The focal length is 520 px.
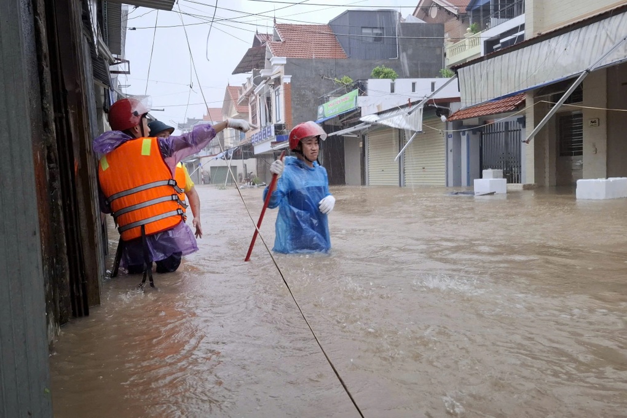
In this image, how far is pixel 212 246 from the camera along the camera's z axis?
7.43m

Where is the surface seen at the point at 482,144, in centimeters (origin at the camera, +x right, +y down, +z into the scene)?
(627, -241, 1934)

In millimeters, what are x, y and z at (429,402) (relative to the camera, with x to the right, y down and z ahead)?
(471, 782, 2104)

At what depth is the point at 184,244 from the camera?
174 inches

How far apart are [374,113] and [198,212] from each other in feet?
55.4

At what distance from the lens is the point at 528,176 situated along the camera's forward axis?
15.5 metres

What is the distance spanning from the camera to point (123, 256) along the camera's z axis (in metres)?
4.52

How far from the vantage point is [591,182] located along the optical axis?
11039 mm

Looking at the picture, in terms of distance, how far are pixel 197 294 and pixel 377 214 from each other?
7051mm

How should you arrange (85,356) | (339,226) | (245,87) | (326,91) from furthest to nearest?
(245,87) > (326,91) > (339,226) > (85,356)

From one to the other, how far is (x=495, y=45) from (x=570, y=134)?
10149mm

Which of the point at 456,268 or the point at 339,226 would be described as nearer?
the point at 456,268

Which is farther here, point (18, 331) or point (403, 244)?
point (403, 244)

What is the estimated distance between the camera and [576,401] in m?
2.07

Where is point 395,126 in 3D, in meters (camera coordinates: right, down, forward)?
(2.83, -2.83, 17.95)

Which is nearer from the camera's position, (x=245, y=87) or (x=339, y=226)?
(x=339, y=226)

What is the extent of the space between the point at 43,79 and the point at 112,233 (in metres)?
6.72

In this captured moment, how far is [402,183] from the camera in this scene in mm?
23359

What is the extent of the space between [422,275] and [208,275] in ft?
6.59

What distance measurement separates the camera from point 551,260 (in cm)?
502

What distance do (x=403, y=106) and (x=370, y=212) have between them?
29.3 feet

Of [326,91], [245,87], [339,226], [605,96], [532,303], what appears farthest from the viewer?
[245,87]

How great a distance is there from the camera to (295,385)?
7.55 feet
